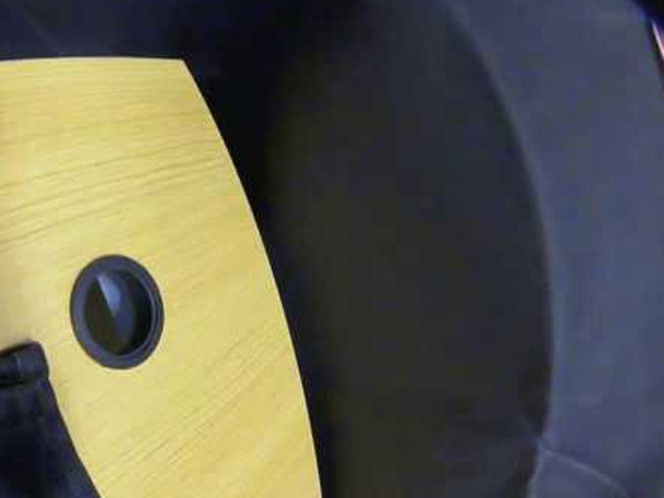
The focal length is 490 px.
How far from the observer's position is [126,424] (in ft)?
0.655

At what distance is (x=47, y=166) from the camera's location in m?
0.191

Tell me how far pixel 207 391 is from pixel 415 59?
0.283 meters

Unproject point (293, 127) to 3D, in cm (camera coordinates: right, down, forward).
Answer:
(-2.1, -10.5, 37.1)

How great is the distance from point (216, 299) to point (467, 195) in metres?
0.194

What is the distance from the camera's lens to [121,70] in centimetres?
25.4

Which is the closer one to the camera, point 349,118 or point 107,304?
point 107,304

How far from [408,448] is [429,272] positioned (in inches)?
7.15

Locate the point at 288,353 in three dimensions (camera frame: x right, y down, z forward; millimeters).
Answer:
(-31, 87, 352)

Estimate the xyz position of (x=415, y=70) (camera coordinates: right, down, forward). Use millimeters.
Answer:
(73, -137, 314)

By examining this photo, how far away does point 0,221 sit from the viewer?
0.536ft

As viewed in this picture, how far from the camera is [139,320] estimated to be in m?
0.216

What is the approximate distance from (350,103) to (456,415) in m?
0.281

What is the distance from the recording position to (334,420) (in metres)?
0.430

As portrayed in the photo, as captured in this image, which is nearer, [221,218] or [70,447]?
[70,447]

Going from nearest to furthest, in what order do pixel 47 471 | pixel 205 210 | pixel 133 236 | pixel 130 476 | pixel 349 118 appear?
pixel 47 471, pixel 130 476, pixel 133 236, pixel 205 210, pixel 349 118

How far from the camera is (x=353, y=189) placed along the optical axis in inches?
14.46

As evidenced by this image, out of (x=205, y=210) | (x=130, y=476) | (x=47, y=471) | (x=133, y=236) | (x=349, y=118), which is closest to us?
(x=47, y=471)

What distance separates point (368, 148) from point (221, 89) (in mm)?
130

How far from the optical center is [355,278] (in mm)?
392

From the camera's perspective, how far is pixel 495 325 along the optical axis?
356mm

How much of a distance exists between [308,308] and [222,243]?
0.136 metres

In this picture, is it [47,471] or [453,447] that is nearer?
[47,471]
